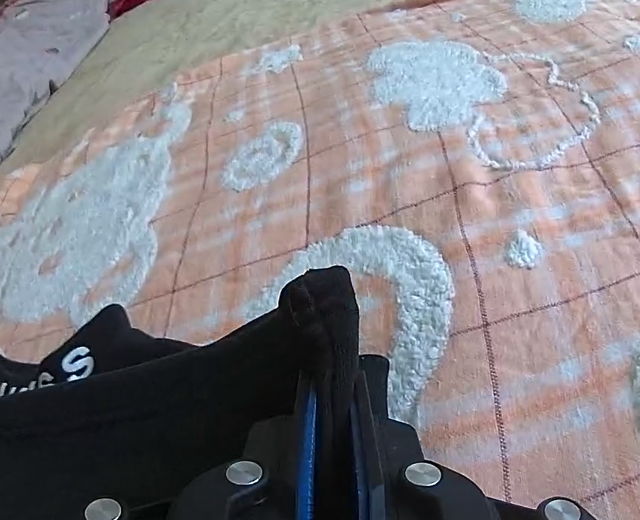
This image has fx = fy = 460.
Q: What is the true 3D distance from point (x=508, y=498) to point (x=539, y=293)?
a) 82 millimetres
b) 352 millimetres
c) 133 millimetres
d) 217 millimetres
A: a)
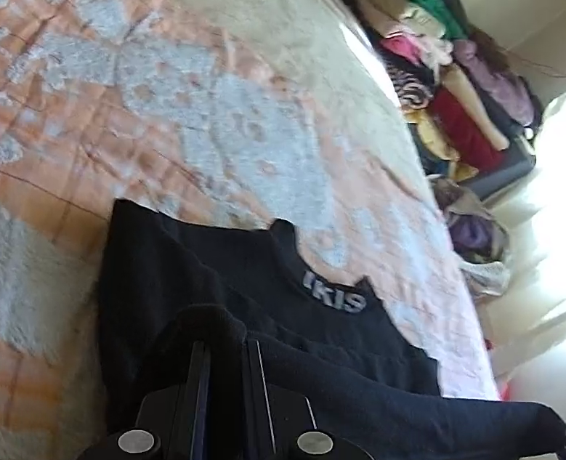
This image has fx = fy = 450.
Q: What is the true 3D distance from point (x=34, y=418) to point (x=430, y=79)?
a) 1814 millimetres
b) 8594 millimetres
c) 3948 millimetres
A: a)
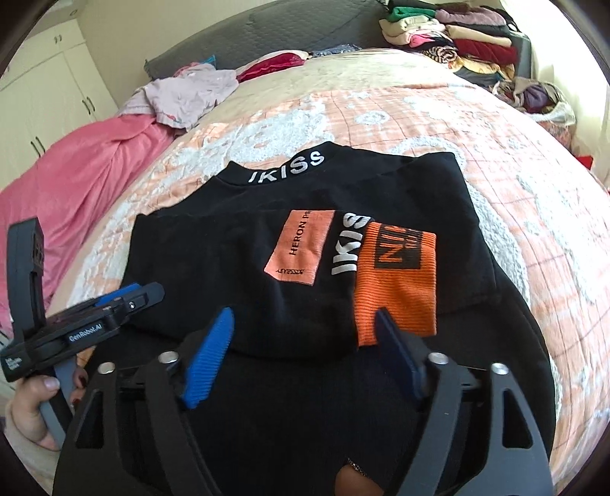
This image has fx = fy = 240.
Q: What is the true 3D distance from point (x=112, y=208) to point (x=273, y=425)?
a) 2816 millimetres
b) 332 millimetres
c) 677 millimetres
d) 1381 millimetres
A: c)
